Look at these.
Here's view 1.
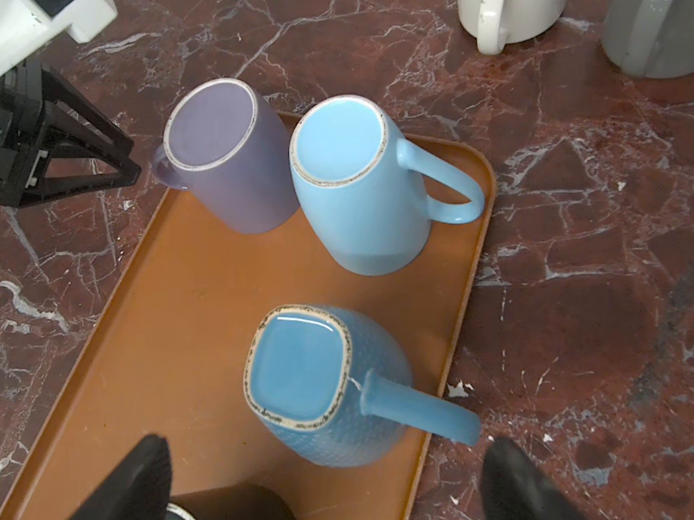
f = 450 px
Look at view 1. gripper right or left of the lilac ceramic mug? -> right
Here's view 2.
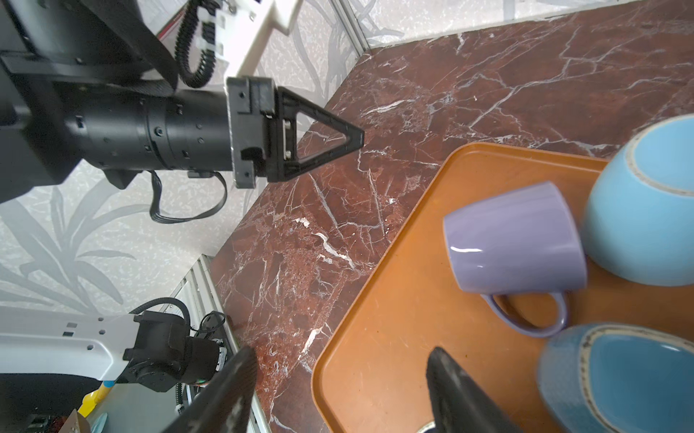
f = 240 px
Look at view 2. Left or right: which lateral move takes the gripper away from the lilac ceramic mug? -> left
